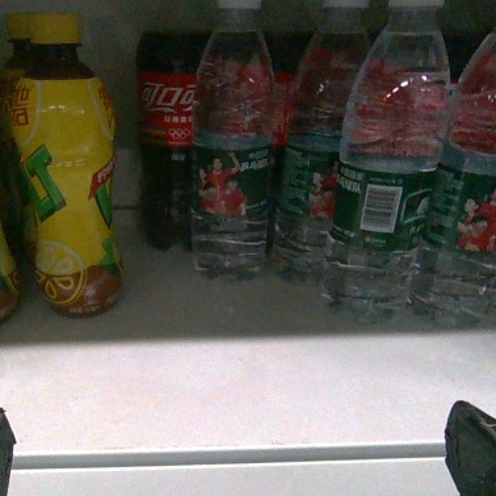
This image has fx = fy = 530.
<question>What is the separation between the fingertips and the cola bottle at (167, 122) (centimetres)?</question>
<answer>Close to 39.8 cm.</answer>
